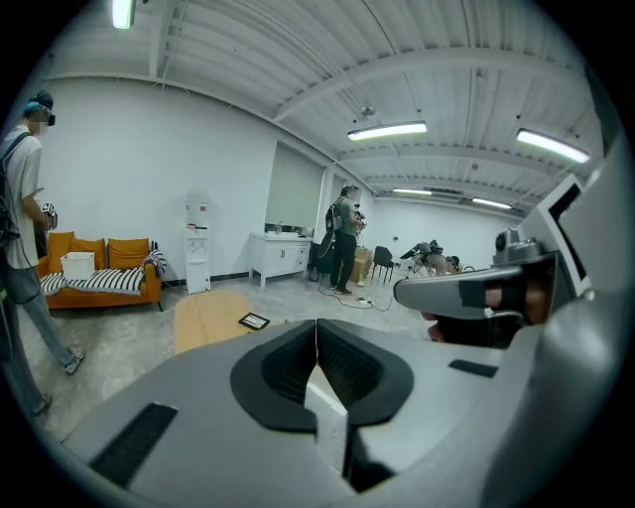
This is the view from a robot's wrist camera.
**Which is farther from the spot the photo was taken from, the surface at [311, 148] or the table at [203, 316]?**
The surface at [311, 148]

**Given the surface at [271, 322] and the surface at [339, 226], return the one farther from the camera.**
The surface at [339, 226]

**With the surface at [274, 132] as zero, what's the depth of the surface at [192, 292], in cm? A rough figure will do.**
-61cm

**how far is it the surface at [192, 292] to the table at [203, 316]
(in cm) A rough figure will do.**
116cm

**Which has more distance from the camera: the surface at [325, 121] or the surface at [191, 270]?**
The surface at [325, 121]

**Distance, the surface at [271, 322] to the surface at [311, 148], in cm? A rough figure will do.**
321cm

